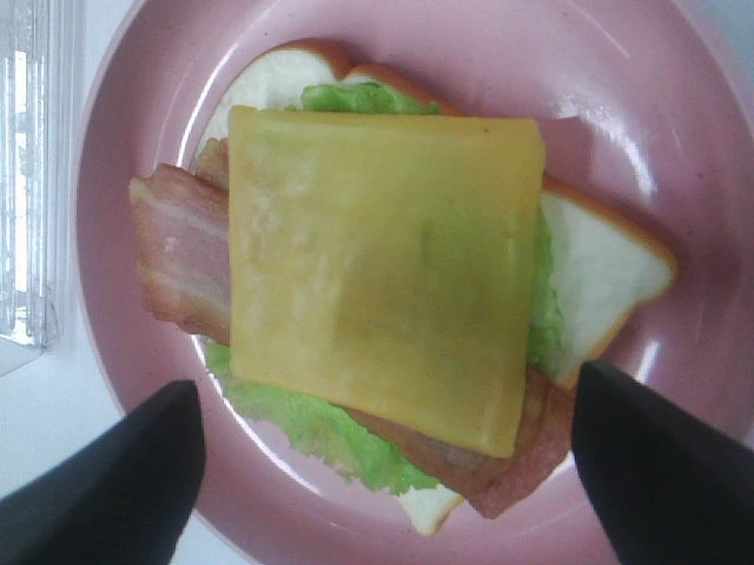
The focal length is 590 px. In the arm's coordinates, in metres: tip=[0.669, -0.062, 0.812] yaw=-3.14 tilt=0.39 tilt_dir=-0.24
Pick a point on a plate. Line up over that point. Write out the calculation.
Plate: pixel (637, 102)
Spot straight below the gripper: (415, 362)
Gap right in the picture ≈ 0.043 m
Gap up in the picture ≈ 0.062 m
Picture right, in the arm's axes = (cos(yaw), sin(yaw)) = (cos(-3.14), sin(-3.14)) = (-1.000, -0.002)
Picture up, in the arm's axes = (-sin(yaw), cos(yaw)) = (0.002, -1.000)
Move = gap right × picture right + gap up × picture up = 0.043 × (-1.000, -0.002) + 0.062 × (0.002, -1.000) = (-0.043, -0.062) m
Target = tip + move = (0.669, -0.062) + (-0.043, -0.062) = (0.626, -0.124) m
Length of the move = √((-0.043)² + (-0.062)²) = 0.075 m
Lined up before moving (within 0.02 m)? 0.075 ≥ 0.02, so no
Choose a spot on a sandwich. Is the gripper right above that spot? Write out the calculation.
Sandwich: pixel (595, 265)
Spot straight below the gripper: (415, 362)
Gap right in the picture ≈ 0.038 m
Gap up in the picture ≈ 0.025 m
Picture right, in the arm's axes = (cos(yaw), sin(yaw)) = (cos(-3.14), sin(-3.14)) = (-1.000, -0.002)
Picture up, in the arm's axes = (-sin(yaw), cos(yaw)) = (0.002, -1.000)
Move = gap right × picture right + gap up × picture up = 0.038 × (-1.000, -0.002) + 0.025 × (0.002, -1.000) = (-0.038, -0.025) m
Target = tip + move = (0.669, -0.062) + (-0.038, -0.025) = (0.631, -0.087) m
Length of the move = √((-0.038)² + (-0.025)²) = 0.045 m
Lined up (within 0.02 m)? 0.045 ≥ 0.02, so no
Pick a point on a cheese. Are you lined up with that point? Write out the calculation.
Cheese: pixel (383, 228)
Spot straight below the gripper: (415, 362)
Gap right in the picture ≈ -0.010 m
Gap up in the picture ≈ 0.032 m
Picture right, in the arm's axes = (cos(yaw), sin(yaw)) = (cos(-3.14), sin(-3.14)) = (-1.000, -0.002)
Picture up, in the arm's axes = (-sin(yaw), cos(yaw)) = (0.002, -1.000)
Move = gap right × picture right + gap up × picture up = -0.010 × (-1.000, -0.002) + 0.032 × (0.002, -1.000) = (0.010, -0.032) m
Target = tip + move = (0.669, -0.062) + (0.010, -0.032) = (0.679, -0.094) m
Length of the move = √(0.010² + (-0.032)²) = 0.034 m
Lined up (within 0.02 m)? 0.034 ≥ 0.02, so no
